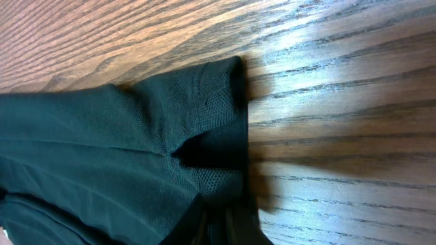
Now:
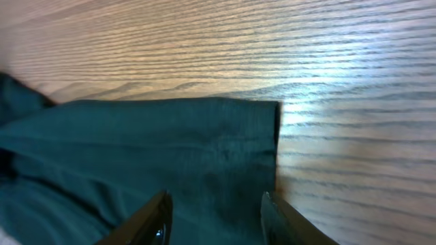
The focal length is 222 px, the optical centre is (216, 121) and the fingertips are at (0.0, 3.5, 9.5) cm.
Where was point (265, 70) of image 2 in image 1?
[178, 16]
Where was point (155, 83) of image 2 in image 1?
[76, 69]
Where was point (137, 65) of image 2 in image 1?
[54, 52]
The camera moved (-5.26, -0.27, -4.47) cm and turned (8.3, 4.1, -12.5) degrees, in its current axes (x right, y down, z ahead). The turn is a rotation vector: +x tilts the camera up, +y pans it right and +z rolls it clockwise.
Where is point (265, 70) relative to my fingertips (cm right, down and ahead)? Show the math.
Match in image 1: (178, 16)
Lens distortion: small
Corrected for the turn = (178, 16) rotated by (-8.3, -4.1, 12.5) degrees = (183, 45)
Disparity in x = 183 - 265 = -82 px
Pixels from centre = 183 - 216 = -33 px
Depth = (focal length · move right - pixels from centre · move ahead) / disparity = (222 · (-5.26) - (-33) · (-4.47)) / (-82) = (-1167.72 - 147.51) / (-82) = -1315.23 / (-82) = 16.0 cm
Right of the camera = (x - centre x) · depth / focal length = (265 - 216) · 16.0 / 222 = 3.5 cm
Down from the camera = (y - centre y) · depth / focal length = (70 - 121) · 16.0 / 222 = -3.7 cm
From the fingertips = (right, down, depth) - fingertips = (3.5, -3.7, 16.0) - (0.0, 3.5, 9.5) = (3.5, -7.2, 6.5) cm
Would the fingertips close on that exact spot? no
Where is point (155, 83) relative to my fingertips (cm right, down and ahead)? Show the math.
Match in image 1: (76, 69)
Lens distortion: small
Corrected for the turn = (76, 69) rotated by (-8.3, -4.1, 12.5) degrees = (70, 69)
Disparity in x = 70 - 155 = -85 px
Pixels from centre = 70 - 216 = -146 px
Depth = (focal length · move right - pixels from centre · move ahead) / disparity = (222 · (-5.26) - (-146) · (-4.47)) / (-85) = (-1167.72 - 652.62) / (-85) = -1820.34 / (-85) = 21.4 cm
Right of the camera = (x - centre x) · depth / focal length = (155 - 216) · 21.4 / 222 = -5.9 cm
Down from the camera = (y - centre y) · depth / focal length = (83 - 121) · 21.4 / 222 = -3.7 cm
From the fingertips = (right, down, depth) - fingertips = (-5.9, -3.7, 21.4) - (0.0, 3.5, 9.5) = (-5.9, -7.2, 11.9) cm
Would the fingertips close on that exact spot? no
